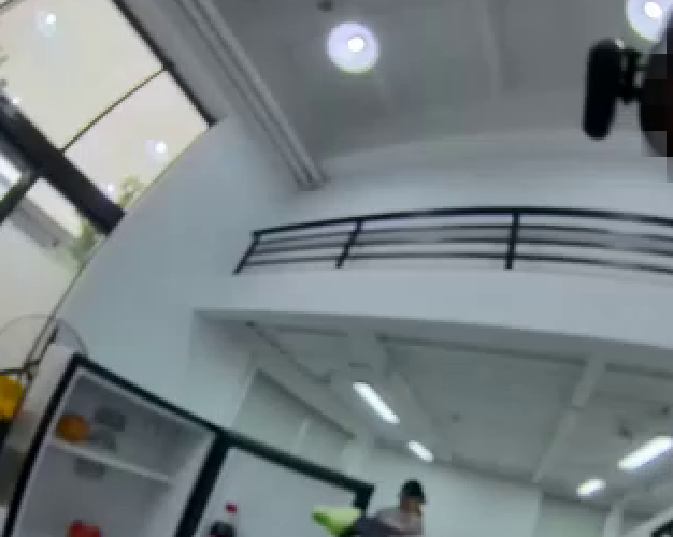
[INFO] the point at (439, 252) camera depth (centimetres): 273
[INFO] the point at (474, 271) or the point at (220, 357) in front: point at (474, 271)
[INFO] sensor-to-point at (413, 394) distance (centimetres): 370
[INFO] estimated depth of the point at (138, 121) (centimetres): 348
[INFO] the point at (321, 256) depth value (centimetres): 335
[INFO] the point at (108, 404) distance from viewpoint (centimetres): 72
